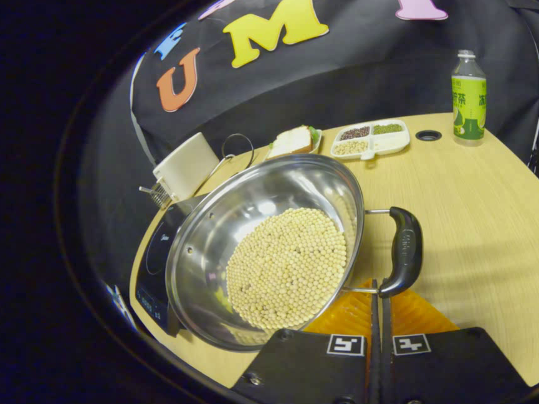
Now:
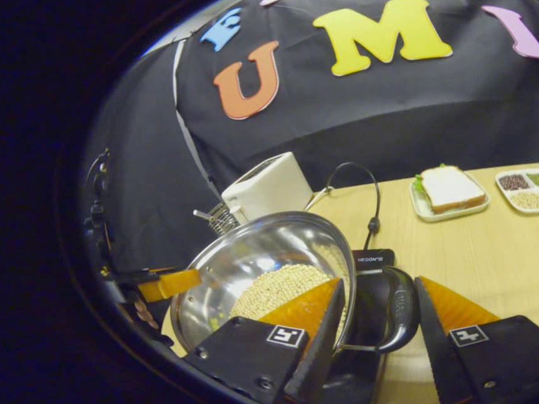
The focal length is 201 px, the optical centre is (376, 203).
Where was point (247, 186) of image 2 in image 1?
[162, 164]
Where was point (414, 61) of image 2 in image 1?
[294, 44]
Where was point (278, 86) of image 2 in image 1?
[196, 83]
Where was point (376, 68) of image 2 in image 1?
[264, 56]
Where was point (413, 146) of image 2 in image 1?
[292, 115]
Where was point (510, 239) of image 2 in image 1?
hidden
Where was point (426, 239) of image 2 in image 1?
hidden
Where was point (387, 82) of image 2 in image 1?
[271, 65]
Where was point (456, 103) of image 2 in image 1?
[327, 72]
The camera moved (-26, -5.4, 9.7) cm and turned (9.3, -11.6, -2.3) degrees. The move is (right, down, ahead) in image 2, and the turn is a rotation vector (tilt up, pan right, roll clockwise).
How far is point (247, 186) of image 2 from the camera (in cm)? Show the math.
In image 1: (162, 164)
Lens distortion: too large to triangulate
Depth by eye ≈ 33.6 cm
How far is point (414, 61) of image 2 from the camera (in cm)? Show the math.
In image 1: (294, 44)
Lens distortion: too large to triangulate
Depth by eye ≈ 43.0 cm
